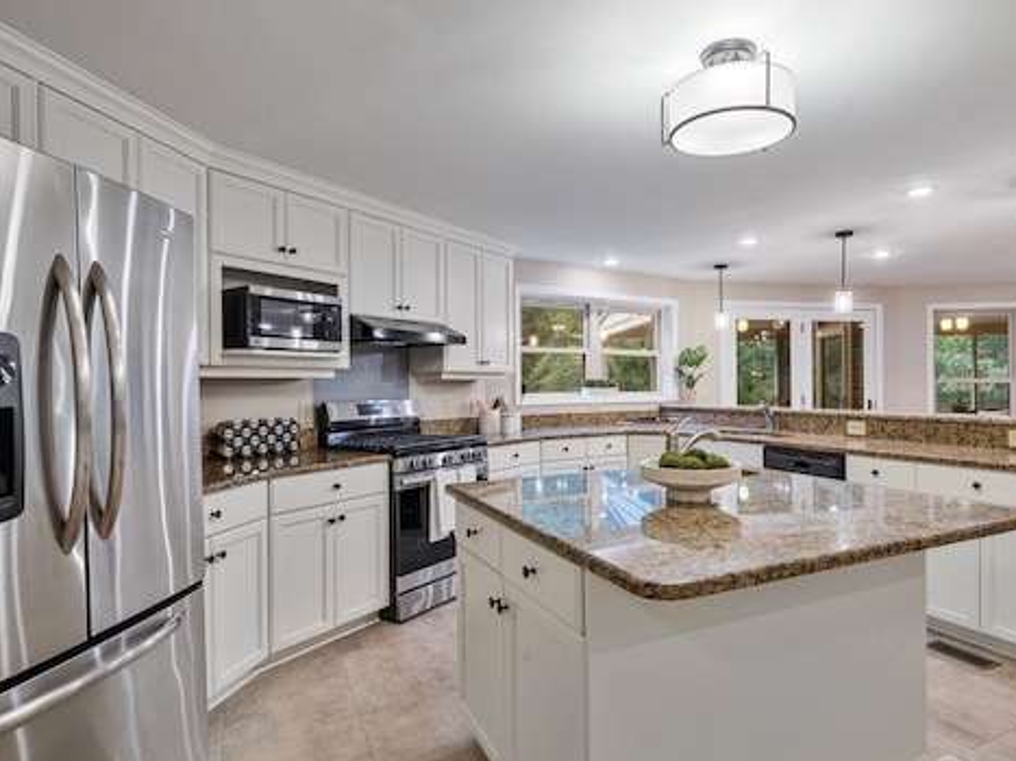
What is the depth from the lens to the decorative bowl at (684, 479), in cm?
180.8
